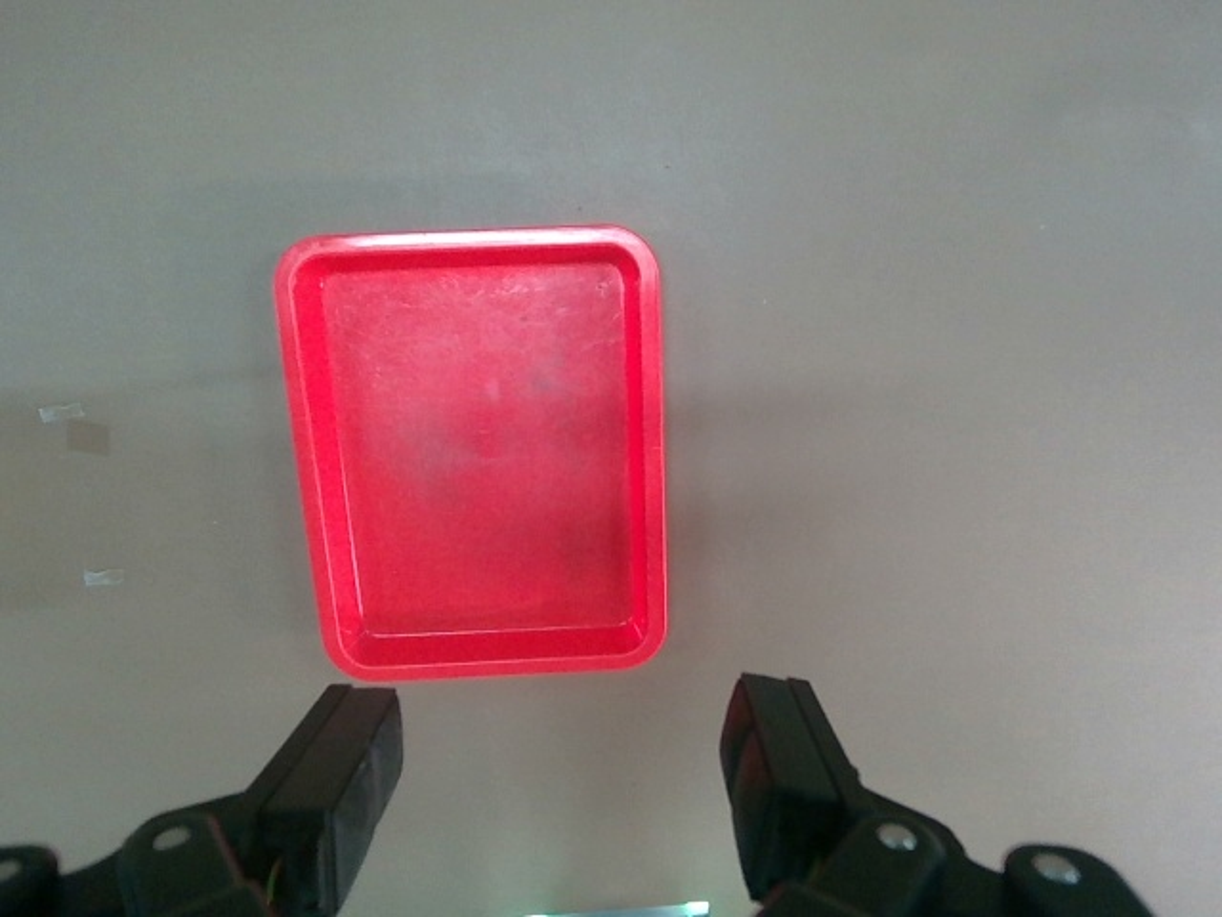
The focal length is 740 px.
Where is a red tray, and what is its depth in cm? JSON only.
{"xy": [472, 373], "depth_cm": 54.6}
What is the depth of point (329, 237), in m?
0.498
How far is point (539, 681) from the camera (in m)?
0.610
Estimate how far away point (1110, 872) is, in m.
0.128
